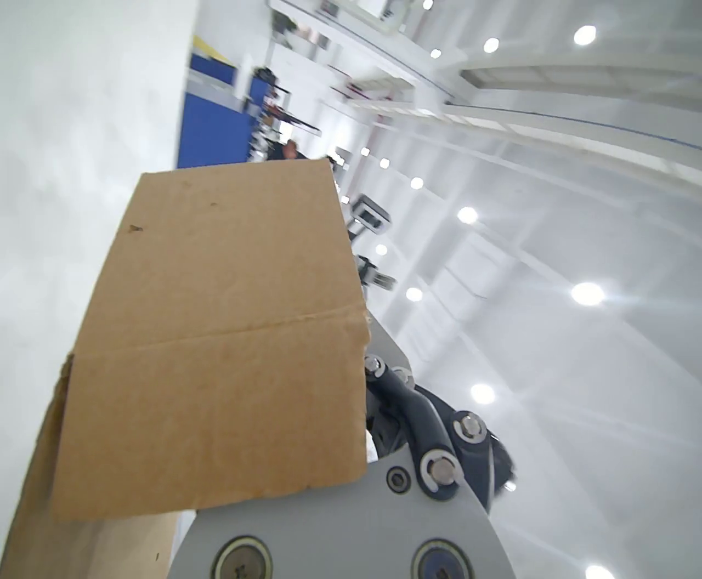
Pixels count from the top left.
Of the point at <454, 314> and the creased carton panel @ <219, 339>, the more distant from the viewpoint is the point at <454, 314>.
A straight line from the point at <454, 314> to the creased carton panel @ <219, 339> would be 6.29 meters long.
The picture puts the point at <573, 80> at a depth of 3.54 meters.
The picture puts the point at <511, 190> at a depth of 5.28 meters.
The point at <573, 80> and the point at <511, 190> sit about 2.04 meters from each other.
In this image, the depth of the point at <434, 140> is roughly 6.41 meters.
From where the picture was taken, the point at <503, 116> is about 4.56 meters away.
